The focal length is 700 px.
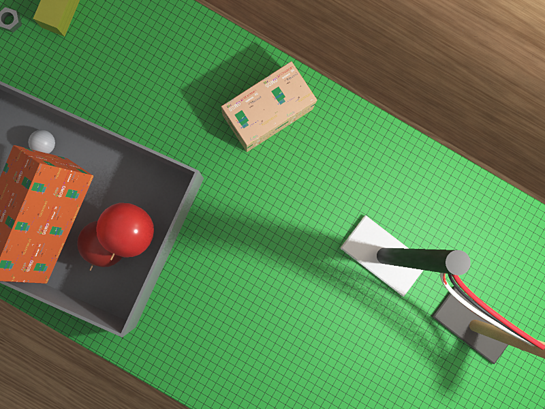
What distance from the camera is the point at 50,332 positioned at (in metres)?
1.82

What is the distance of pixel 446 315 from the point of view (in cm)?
111.0

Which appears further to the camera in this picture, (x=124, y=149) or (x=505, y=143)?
(x=505, y=143)

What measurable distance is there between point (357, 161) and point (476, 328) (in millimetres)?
320

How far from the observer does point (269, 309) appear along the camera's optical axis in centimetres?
111.5

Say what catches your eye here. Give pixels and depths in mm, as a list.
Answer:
- nut (16, 21): 1108 mm
- box (268, 106): 1053 mm
- ball (41, 141): 1074 mm

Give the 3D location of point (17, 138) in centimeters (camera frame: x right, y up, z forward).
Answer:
(-40.7, 10.6, 111.2)

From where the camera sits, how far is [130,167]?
111.6 cm

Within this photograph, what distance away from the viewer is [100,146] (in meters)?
1.12

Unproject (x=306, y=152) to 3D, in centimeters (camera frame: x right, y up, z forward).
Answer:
(5.5, 8.5, 113.1)

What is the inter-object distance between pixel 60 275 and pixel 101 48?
36.9 centimetres

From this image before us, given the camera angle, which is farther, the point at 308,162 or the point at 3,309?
the point at 3,309

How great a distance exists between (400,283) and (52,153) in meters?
0.59

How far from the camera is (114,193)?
3.650 feet

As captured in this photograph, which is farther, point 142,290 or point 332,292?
point 332,292

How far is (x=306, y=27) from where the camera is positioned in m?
1.65

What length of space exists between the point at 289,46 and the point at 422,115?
15.71 inches

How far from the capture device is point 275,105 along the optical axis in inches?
41.47
